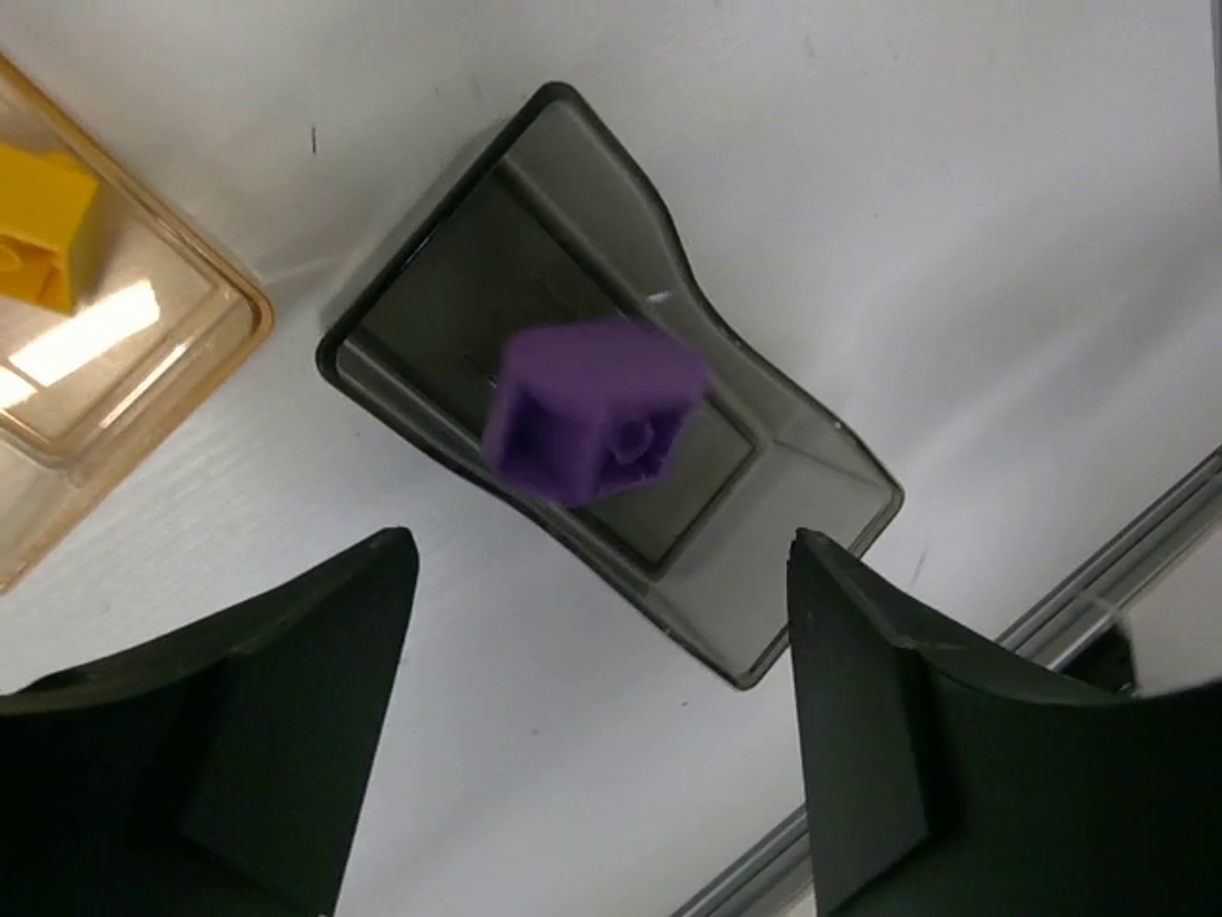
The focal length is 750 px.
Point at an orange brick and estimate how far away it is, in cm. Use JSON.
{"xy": [39, 230], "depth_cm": 14.9}
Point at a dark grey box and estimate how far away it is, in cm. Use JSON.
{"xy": [764, 554], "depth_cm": 30.2}
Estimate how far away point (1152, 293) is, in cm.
35.3
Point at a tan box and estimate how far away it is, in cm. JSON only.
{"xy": [182, 392], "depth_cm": 20.1}
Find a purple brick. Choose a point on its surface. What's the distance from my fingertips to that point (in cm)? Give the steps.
Where the fingertips would meet: at (580, 549), depth: about 14.9 cm
Purple brick: at (594, 409), depth: about 19.5 cm
Ahead = object depth - fingertip depth = 19.5 - 14.9 = 4.6 cm
Right of the fingertips: about 0.2 cm
Down from the fingertips: about -3.1 cm
Straight-line distance = sqrt(ahead^2 + right^2 + down^2) = sqrt(4.6^2 + 0.2^2 + (-3.1)^2) = 5.6 cm
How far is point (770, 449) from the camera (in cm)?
28.7
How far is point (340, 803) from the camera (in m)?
0.113
